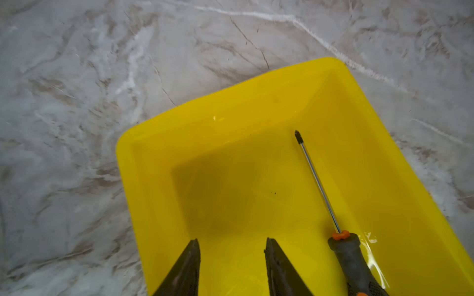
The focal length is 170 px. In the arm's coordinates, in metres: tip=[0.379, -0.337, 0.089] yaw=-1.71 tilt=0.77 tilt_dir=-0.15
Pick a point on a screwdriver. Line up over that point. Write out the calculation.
Screwdriver: at (344, 243)
Spot straight below the gripper: (231, 233)
Offset right in the image ≈ 0.102 m
Offset up in the image ≈ -0.006 m
Image right, in the arm's axes = (cos(yaw), sin(yaw)) = (cos(-1.71), sin(-1.71)) = (-0.139, -0.990)
Image up, in the arm's axes = (-sin(yaw), cos(yaw)) = (0.990, -0.139)
Move = offset right × image right + offset up × image up = 0.102 × (-0.139, -0.990) + (-0.006) × (0.990, -0.139) = (-0.020, -0.100) m
Target = tip + move = (0.379, -0.337) + (-0.020, -0.100) = (0.359, -0.437) m
Length of the move = √((-0.020)² + (-0.100)²) = 0.102 m
Lined up already (within 0.02 m)? 0.102 ≥ 0.02, so no
